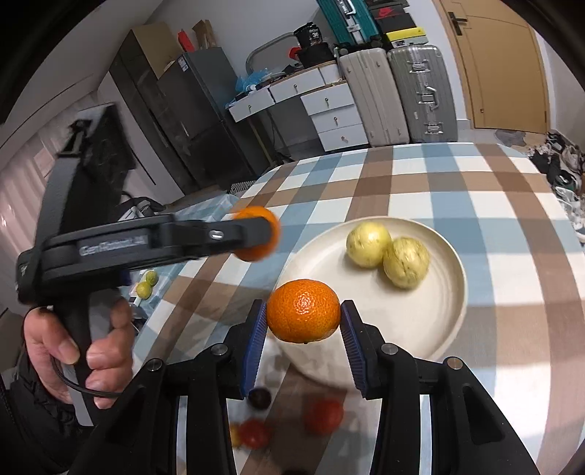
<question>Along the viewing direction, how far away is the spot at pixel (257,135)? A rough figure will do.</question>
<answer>around 1.74m</answer>
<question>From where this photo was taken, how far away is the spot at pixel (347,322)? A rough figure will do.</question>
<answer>around 0.10m</answer>
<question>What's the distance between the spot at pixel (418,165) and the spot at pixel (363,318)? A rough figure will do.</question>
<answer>around 0.32m</answer>
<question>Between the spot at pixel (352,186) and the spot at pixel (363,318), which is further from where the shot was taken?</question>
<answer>the spot at pixel (352,186)</answer>
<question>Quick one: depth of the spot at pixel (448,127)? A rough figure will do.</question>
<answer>around 1.07m</answer>
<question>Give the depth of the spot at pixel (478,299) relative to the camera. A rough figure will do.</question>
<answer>around 0.17m</answer>
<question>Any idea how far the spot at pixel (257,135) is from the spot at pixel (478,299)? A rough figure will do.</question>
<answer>around 1.99m</answer>
